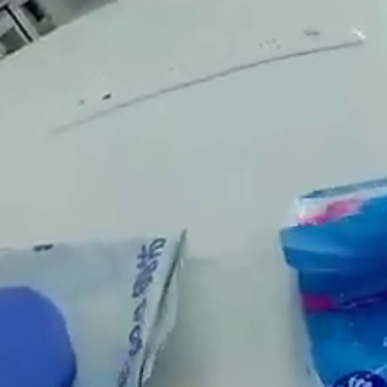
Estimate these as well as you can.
The camera depth at the spot at <283, 331> is 5.0 in.
For the spot at <126, 184> versus the spot at <23, 342>, closer to the camera is the spot at <23, 342>.
The depth of the spot at <250, 117> is 9.2 in.
Seen from the camera, the spot at <364, 51> lies at a depth of 10.1 in.
The camera is separated from the spot at <290, 210> by 6.6 in.
The camera depth at the spot at <136, 317> is 5.4 in.
Taking depth into account, the spot at <136, 317> and the spot at <23, 342> are 2.2 in apart.
